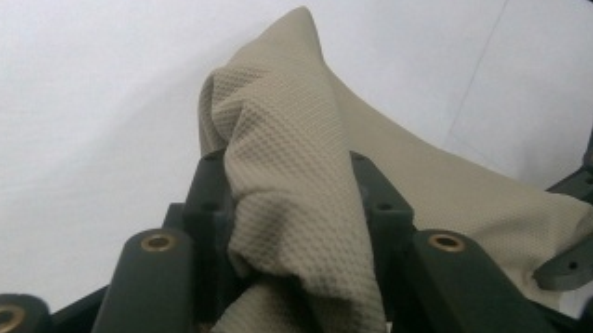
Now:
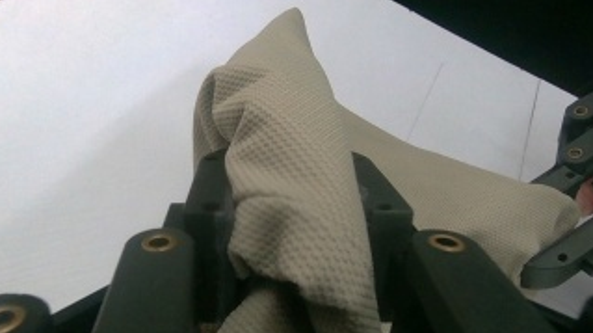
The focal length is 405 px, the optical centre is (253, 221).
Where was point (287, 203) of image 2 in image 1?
moved
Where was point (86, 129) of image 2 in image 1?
[89, 17]
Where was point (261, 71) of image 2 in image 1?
moved
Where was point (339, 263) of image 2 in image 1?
moved
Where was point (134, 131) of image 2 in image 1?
[151, 25]
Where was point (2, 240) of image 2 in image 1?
out of view
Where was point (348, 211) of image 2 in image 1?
moved
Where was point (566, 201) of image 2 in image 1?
moved
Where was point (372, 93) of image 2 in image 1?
[434, 14]
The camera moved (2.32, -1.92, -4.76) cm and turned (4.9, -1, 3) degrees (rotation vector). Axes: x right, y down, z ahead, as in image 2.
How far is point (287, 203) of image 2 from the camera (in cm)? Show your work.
Same point in image 1: it moved, so can't triangulate
Estimated depth ≈ 8.0 cm
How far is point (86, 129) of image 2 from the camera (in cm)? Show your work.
Same point in image 1: (89, 17)
Lens distortion: small
With the camera's turn undone = (89, 17) rotated by (-4.9, 1, -3) degrees = (94, 68)
Shift in y = 68 − 129 = -61 px
Pixels from centre = 68 − 221 = -153 px
Depth = (focal length × move down − pixels from centre × move ahead) / shift = (405 × (-1.92) − (-153) × (-4.76)) / (-61) = (-777.6 − 728.28) / (-61) = -1505.88 / (-61) = 24.7 cm
